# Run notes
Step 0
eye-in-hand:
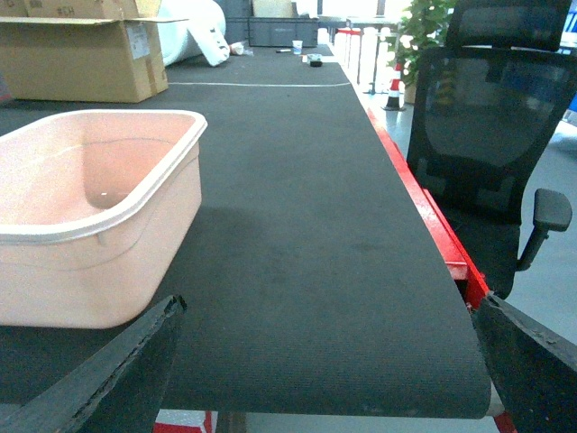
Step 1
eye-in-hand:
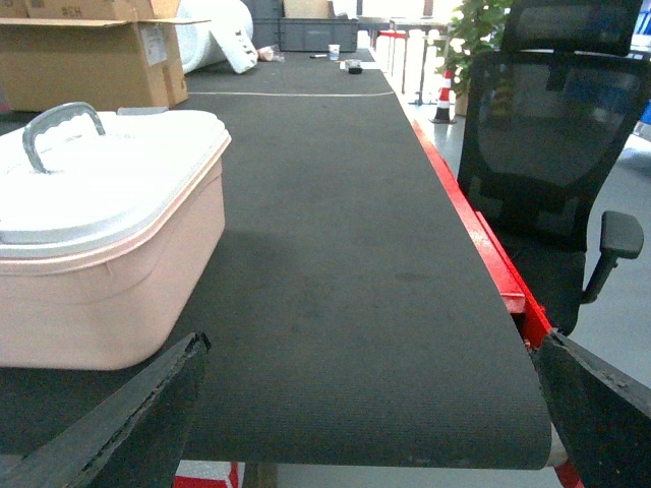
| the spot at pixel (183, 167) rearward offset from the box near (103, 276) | 91 millimeters |
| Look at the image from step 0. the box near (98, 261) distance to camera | 305 millimeters |
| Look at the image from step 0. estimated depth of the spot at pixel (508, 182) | 1229 millimeters |
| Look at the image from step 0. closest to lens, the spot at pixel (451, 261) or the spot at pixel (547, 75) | the spot at pixel (451, 261) |
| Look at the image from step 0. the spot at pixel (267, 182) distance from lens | 688 millimeters |
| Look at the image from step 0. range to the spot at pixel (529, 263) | 1122 millimeters |
